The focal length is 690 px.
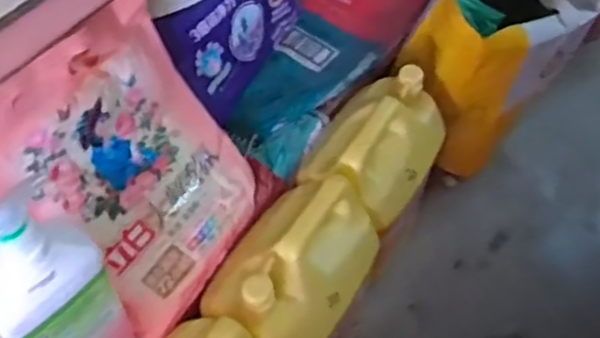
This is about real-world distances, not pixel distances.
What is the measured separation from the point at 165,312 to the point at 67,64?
0.862ft

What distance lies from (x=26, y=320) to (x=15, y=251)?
0.177 feet

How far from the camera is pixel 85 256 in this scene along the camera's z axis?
551mm

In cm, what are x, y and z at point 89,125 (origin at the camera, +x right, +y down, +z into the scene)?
(-20.8, -4.4, 69.1)

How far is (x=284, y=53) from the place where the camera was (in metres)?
0.949

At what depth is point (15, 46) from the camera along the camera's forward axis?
1.443 feet

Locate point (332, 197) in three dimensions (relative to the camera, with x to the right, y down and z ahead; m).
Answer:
(0.035, 0.030, 0.733)

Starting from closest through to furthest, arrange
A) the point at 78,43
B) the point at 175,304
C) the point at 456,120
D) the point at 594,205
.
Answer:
the point at 78,43, the point at 175,304, the point at 456,120, the point at 594,205

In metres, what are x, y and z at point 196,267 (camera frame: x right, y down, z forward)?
(-0.106, 0.100, 0.729)

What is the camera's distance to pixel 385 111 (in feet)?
2.578

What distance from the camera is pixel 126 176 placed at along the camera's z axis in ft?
2.362

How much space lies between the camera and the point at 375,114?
77.7 centimetres

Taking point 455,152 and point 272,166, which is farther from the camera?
point 455,152

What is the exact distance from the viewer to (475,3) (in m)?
1.017

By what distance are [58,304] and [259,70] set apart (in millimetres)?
463

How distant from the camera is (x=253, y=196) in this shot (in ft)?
2.611

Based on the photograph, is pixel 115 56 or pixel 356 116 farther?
pixel 356 116

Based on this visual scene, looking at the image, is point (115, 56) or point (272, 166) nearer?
point (115, 56)

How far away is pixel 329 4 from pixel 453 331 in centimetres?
48.7

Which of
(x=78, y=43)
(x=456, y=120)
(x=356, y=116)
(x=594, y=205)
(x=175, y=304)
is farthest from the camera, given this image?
(x=594, y=205)

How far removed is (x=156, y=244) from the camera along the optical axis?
725mm

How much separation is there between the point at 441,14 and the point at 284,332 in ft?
1.483

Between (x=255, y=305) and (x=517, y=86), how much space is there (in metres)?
0.488
